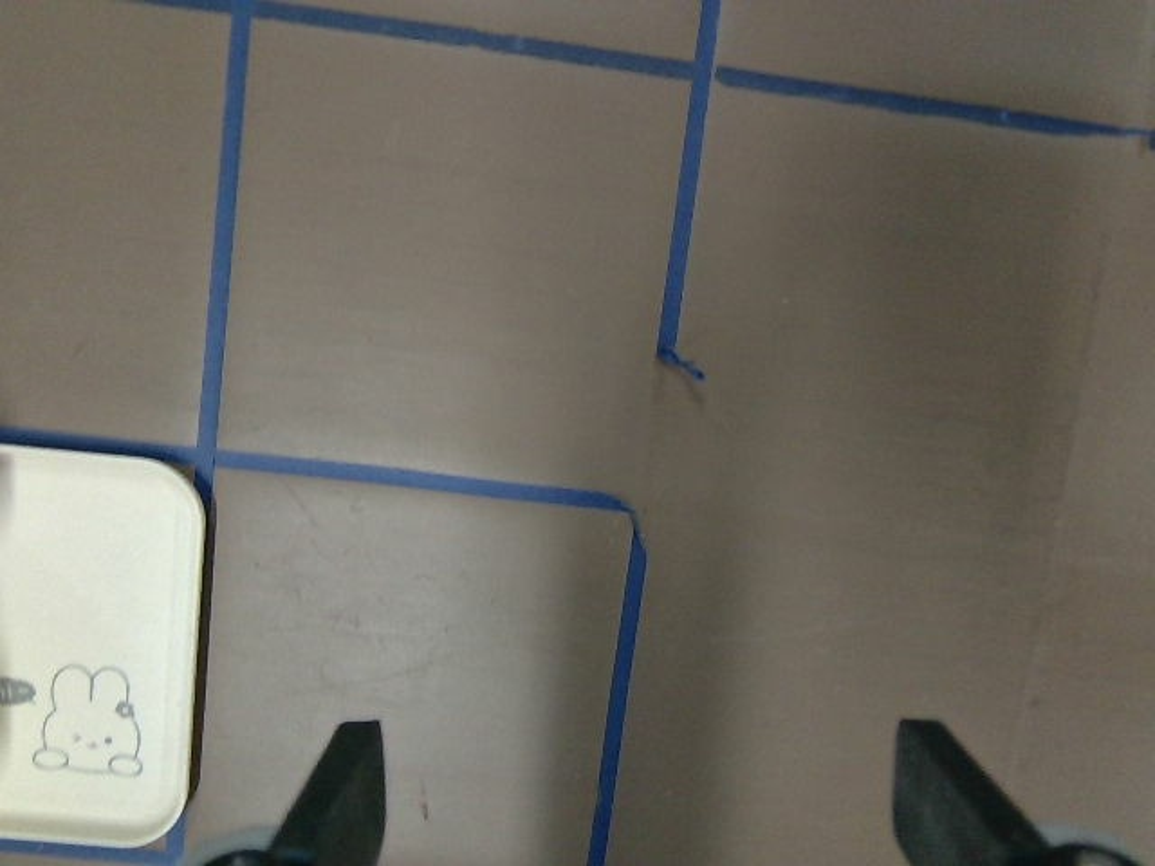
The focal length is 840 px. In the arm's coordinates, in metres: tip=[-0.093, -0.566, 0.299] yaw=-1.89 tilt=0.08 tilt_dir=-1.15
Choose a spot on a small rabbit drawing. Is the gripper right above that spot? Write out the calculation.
Small rabbit drawing: at (91, 726)
Spot straight below the gripper: (577, 506)
Offset right in the picture ≈ -0.273 m
Offset up in the picture ≈ -0.118 m
Picture right, in the arm's axes = (cos(yaw), sin(yaw)) = (cos(-1.89), sin(-1.89)) = (-0.314, -0.949)
Picture up, in the arm's axes = (-sin(yaw), cos(yaw)) = (0.949, -0.314)
Move = offset right × picture right + offset up × picture up = -0.273 × (-0.314, -0.949) + (-0.118) × (0.949, -0.314) = (-0.026, 0.296) m
Goal = tip + move = (-0.093, -0.566) + (-0.026, 0.296) = (-0.119, -0.270) m
Length of the move = √((-0.026)² + 0.296²) = 0.297 m
Lined up (within 0.02 m)? 0.297 ≥ 0.02, so no
